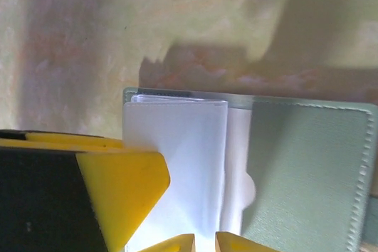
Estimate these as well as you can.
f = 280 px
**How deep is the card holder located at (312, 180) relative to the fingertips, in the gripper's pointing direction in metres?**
Around 0.041 meters to go.

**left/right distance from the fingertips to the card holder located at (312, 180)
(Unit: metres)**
I'd say 0.051 meters right.

